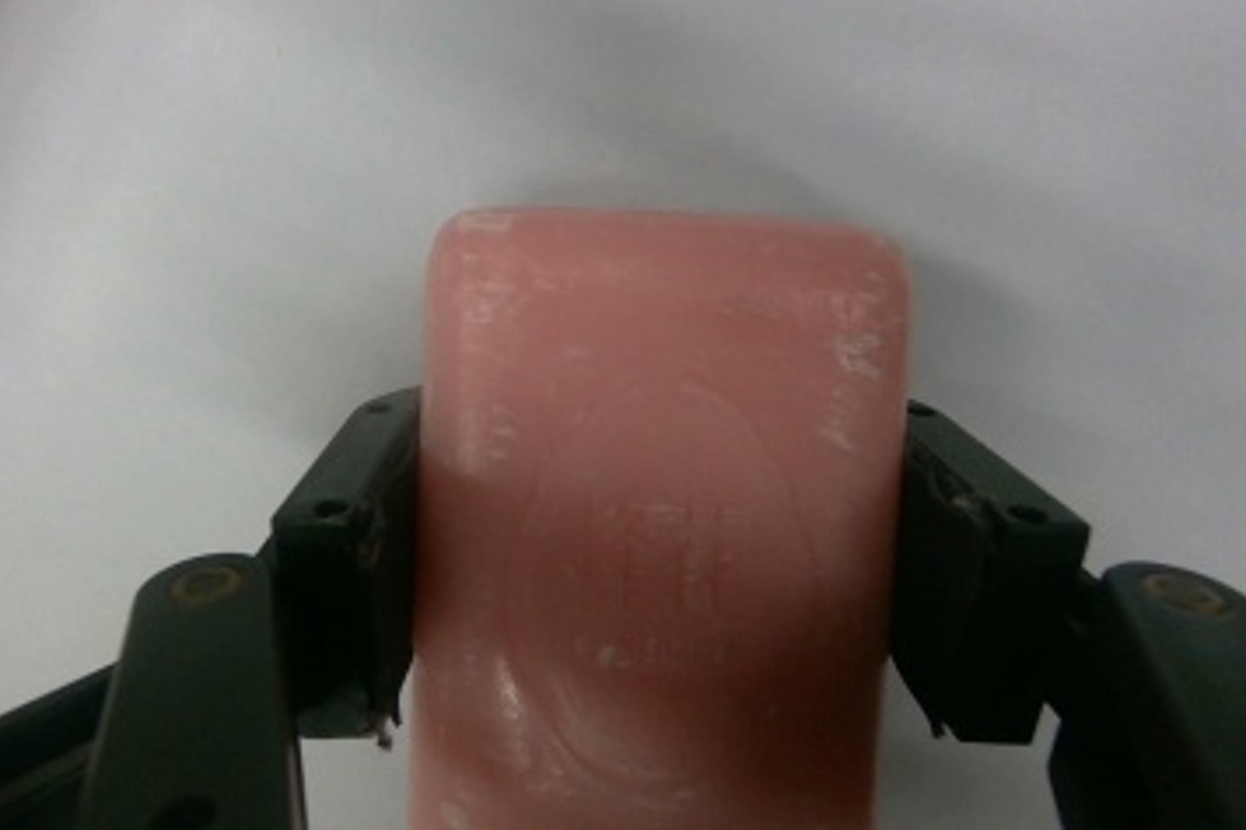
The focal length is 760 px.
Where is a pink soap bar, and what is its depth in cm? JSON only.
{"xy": [663, 429], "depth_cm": 7.1}
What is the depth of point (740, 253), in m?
0.072
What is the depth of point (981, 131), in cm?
11.5
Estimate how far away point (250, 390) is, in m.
0.119
